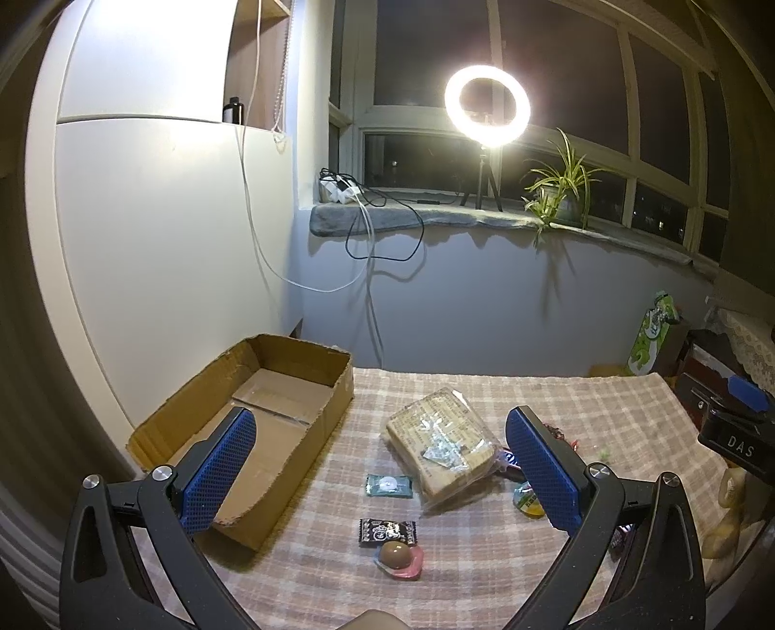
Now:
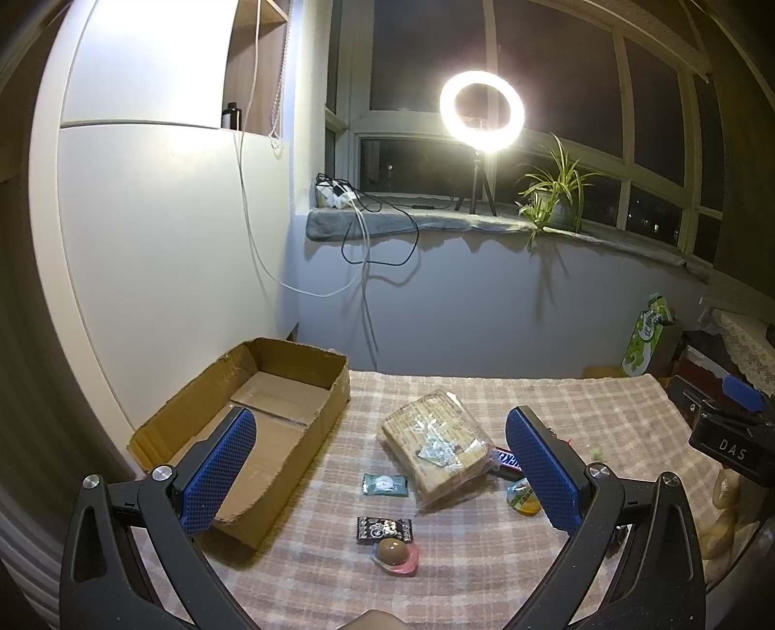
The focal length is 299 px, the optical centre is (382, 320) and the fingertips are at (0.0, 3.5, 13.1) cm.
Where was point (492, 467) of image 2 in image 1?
[499, 468]
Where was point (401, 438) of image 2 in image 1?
[406, 438]
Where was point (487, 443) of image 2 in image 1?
[493, 444]
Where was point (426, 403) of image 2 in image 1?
[432, 402]
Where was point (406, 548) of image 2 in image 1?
[410, 551]
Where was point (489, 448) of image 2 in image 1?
[496, 449]
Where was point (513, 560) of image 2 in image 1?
[519, 564]
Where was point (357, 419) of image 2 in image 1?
[361, 418]
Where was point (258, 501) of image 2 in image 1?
[258, 502]
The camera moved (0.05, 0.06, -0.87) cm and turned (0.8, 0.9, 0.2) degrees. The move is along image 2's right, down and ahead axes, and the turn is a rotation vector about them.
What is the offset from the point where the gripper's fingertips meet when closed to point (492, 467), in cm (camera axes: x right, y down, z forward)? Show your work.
In image 1: (499, 468)
Lens distortion: too large to triangulate
Depth by eye ≈ 27.3 cm
Right of the camera ≈ 11.7 cm
Down from the camera ≈ 15.5 cm
From the fingertips = (right, down, depth) - fingertips = (11.7, 15.5, 27.3) - (0.0, 3.5, 13.1) = (11.7, 12.0, 14.2) cm
Would the fingertips close on that exact spot? no
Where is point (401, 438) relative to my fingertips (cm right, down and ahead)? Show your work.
In image 1: (406, 438)
Lens distortion: small
Corrected for the turn = (406, 438) rotated by (-0.8, -0.9, -0.2) degrees = (402, 443)
Parallax in y = 443 - 438 = 5 px, too small to triangulate
Depth by eye ≈ 29.3 cm
Right of the camera ≈ 2.1 cm
Down from the camera ≈ 12.2 cm
From the fingertips = (right, down, depth) - fingertips = (2.1, 12.2, 29.3) - (0.0, 3.5, 13.1) = (2.1, 8.7, 16.2) cm
Would the fingertips close on that exact spot? no
